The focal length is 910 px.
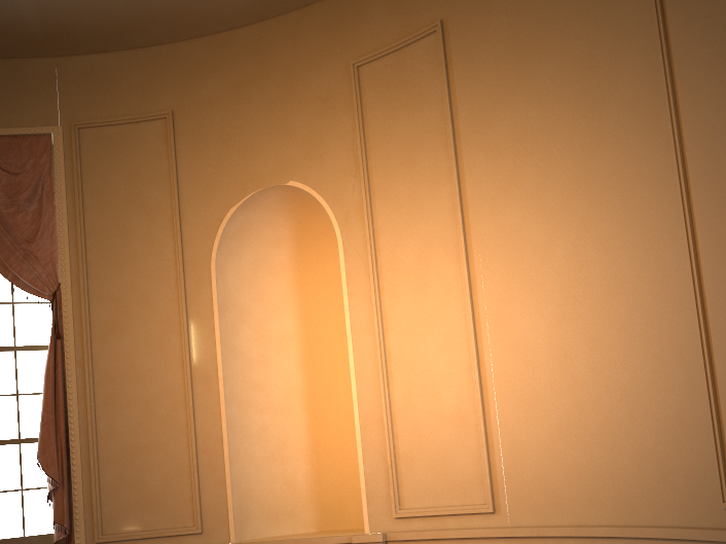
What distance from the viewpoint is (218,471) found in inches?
228

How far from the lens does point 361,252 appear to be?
563cm

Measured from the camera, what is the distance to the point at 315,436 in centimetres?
610

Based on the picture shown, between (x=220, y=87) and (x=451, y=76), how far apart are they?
175 centimetres

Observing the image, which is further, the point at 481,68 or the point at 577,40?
the point at 481,68

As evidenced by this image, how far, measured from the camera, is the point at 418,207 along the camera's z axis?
17.7 ft

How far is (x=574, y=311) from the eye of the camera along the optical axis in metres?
4.47

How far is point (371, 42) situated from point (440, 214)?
48.9 inches

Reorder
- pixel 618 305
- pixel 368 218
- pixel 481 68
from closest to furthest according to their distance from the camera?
pixel 618 305 < pixel 481 68 < pixel 368 218

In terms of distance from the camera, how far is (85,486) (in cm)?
589

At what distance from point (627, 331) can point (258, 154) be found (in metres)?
2.92

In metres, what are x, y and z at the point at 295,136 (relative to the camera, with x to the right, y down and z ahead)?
(-0.43, -0.86, 6.00)

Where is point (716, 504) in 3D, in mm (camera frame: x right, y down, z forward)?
(1441, 944, 3585)

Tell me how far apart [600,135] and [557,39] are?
0.62m

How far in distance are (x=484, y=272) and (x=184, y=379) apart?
219 cm

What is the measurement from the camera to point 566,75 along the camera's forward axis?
4.60 m

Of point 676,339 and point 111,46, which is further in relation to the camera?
point 111,46

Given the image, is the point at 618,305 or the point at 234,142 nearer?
the point at 618,305

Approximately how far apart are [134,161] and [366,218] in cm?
176

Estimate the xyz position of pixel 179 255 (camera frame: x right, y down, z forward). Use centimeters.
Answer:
(-121, -10, 612)

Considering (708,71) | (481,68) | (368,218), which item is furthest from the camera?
(368,218)

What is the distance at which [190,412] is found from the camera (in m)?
5.89

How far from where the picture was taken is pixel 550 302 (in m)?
4.61
